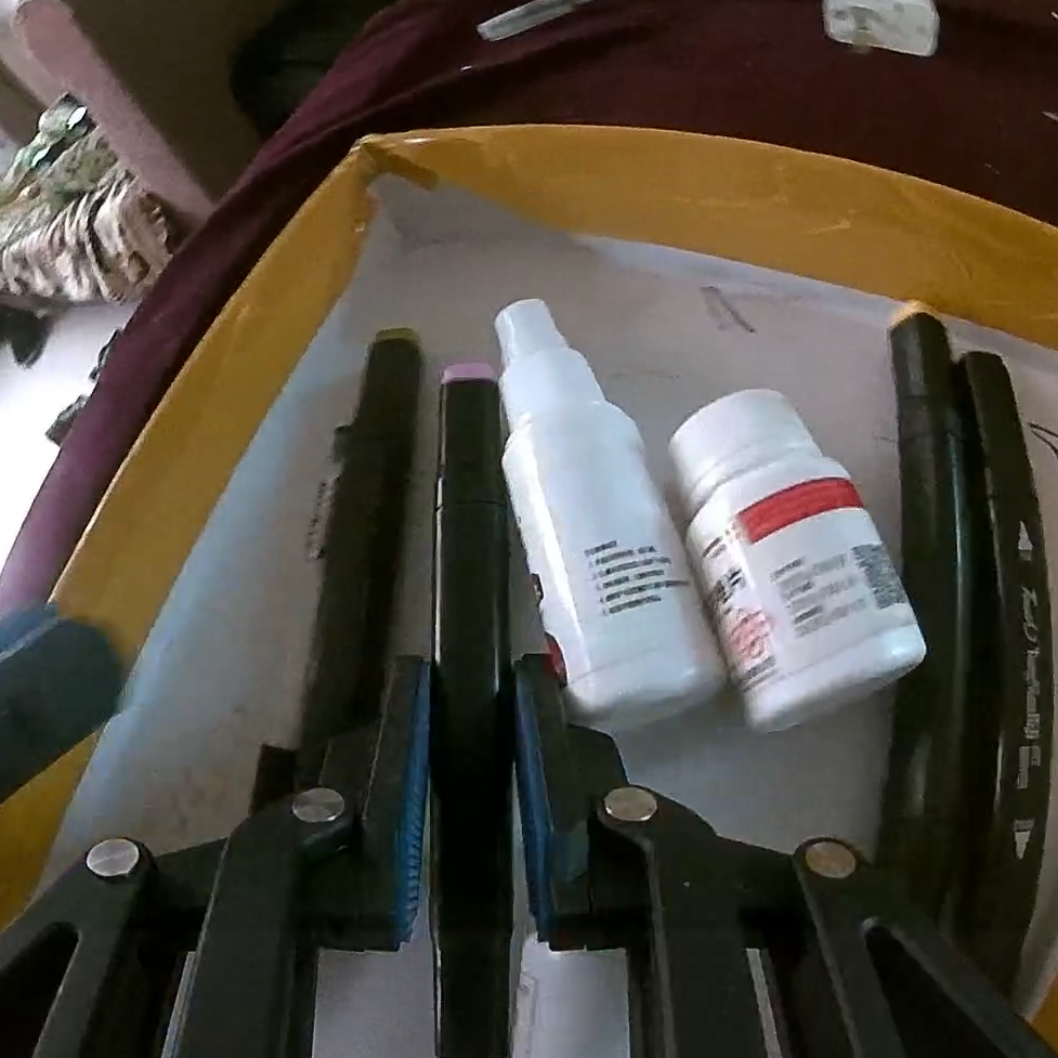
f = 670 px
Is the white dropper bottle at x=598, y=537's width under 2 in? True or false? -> true
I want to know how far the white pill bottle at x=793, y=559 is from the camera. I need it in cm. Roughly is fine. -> Depth: 9 cm.
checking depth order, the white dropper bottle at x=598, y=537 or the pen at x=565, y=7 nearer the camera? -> The white dropper bottle is nearer the lens.
